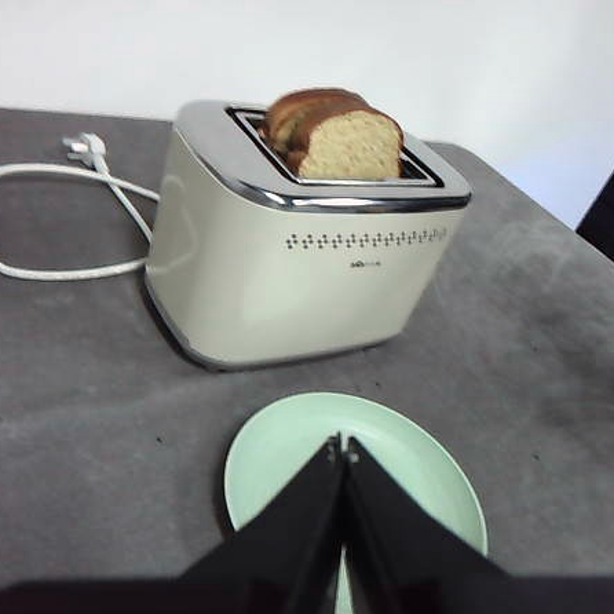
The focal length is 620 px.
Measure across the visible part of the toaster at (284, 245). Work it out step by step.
True span ≈ 24.6 cm
Opposite edges: (154, 222), (432, 273)
Apparent span = √((432 - 154)² + (273 - 222)²) = 283 px
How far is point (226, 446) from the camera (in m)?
0.48
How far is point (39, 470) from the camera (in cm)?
41.2
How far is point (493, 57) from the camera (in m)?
1.15
